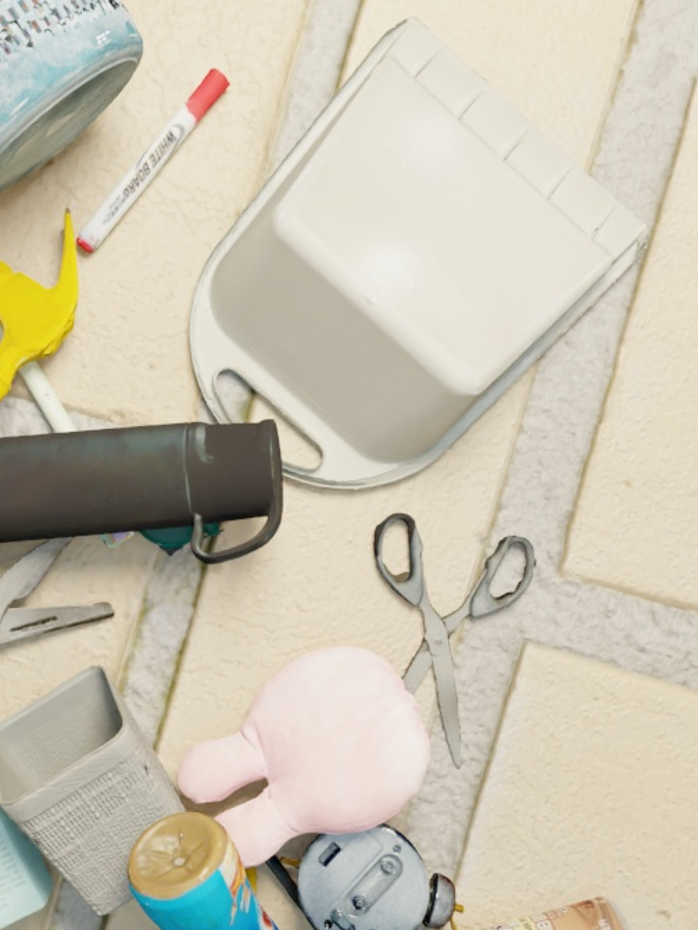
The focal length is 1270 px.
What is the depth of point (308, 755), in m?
0.783
